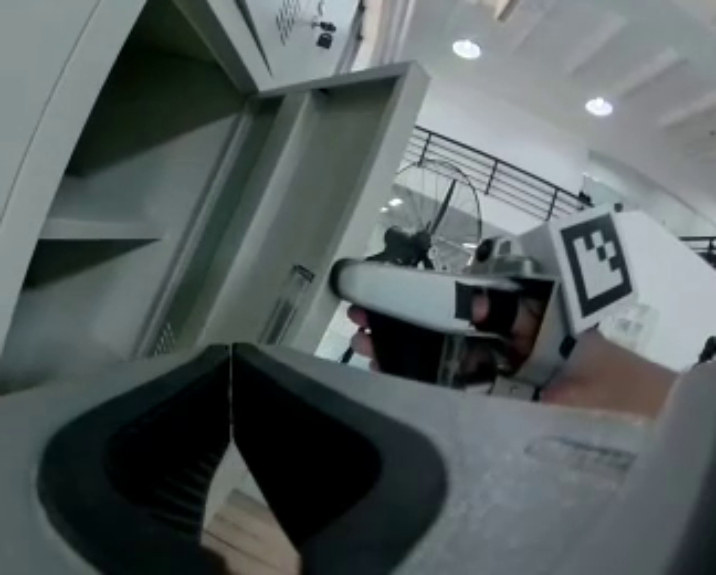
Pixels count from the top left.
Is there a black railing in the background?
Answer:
Yes, there is.
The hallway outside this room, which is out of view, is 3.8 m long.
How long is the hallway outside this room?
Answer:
The hallway is 3.8 m long.
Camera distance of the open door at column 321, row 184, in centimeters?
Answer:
25.1cm
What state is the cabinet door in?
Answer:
The cabinet door is standing open.
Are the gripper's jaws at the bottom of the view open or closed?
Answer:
Closed, with the tips together.
